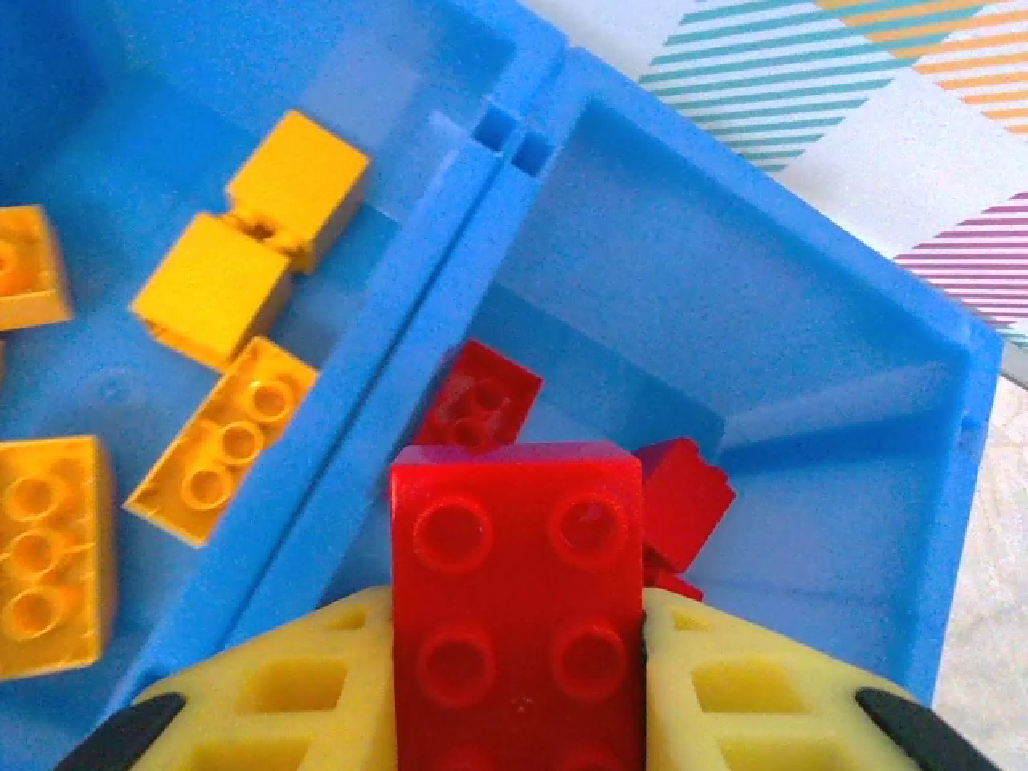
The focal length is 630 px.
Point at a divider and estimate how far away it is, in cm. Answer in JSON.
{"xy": [465, 175], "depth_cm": 14.3}
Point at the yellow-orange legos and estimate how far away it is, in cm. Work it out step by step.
Location: (209, 418)
Endpoints: (163, 525), (285, 351)
Apparent size = sqrt((285 - 163)^2 + (525 - 351)^2) = 213 px
Physical size ≈ 6.4 cm
Depth = focal length * physical size / apparent size = 630 * 6.4 / 213 = 18.9 cm
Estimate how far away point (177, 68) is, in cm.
22.5
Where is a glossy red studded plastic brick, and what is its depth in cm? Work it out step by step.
Location: (514, 595)
Endpoints: (392, 607), (643, 607)
Apparent size = 643 - 392 = 251 px
Physical size ≈ 3.0 cm
Depth = focal length * physical size / apparent size = 630 * 3.0 / 251 = 7.5 cm
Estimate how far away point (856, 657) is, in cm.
16.6
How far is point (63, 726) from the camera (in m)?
0.186
